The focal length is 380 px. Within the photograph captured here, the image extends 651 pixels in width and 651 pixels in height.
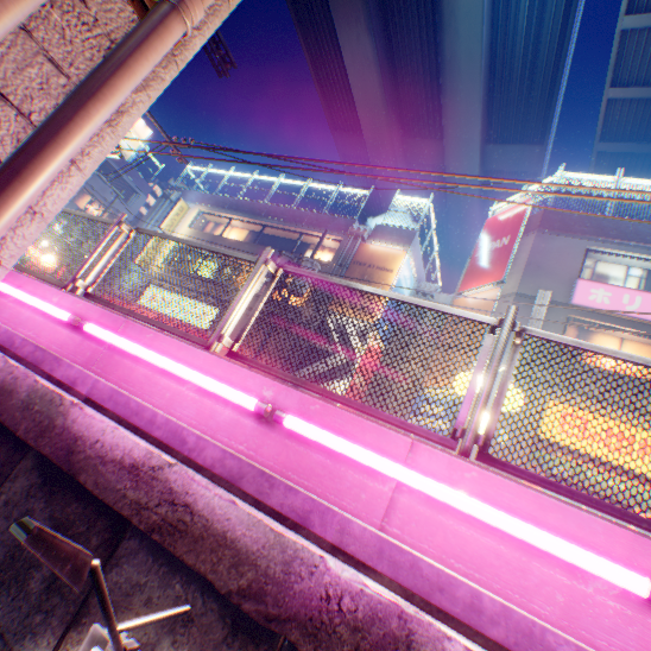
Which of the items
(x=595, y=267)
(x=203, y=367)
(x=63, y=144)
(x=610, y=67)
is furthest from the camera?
(x=610, y=67)

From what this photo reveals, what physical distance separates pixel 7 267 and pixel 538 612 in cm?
368

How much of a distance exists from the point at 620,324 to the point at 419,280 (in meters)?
11.7

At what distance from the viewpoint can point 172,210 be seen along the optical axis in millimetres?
25626

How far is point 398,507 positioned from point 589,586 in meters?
1.03

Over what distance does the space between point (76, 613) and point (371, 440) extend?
2.02m

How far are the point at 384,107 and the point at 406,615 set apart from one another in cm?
3151

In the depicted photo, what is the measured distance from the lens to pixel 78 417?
2.79m

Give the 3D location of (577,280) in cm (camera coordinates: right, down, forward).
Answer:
(898, -158, 1301)

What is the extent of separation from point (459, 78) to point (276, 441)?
27656 mm

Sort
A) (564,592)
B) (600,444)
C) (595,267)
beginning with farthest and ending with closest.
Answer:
(595,267) → (600,444) → (564,592)

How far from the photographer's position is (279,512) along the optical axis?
2.11 meters

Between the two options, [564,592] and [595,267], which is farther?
[595,267]

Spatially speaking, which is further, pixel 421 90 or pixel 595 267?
pixel 421 90

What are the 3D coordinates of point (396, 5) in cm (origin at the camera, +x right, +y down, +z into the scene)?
(438, -1947, 2299)

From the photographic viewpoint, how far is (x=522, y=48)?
21.7m

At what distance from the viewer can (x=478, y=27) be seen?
67.3 feet

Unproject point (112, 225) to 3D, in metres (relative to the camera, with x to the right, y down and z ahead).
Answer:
(-3.04, -1.44, 5.63)

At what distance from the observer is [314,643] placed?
67.9 inches

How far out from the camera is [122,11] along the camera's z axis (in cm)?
263

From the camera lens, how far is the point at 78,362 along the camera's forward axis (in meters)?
3.81

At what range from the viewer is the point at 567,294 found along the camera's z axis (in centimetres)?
1308
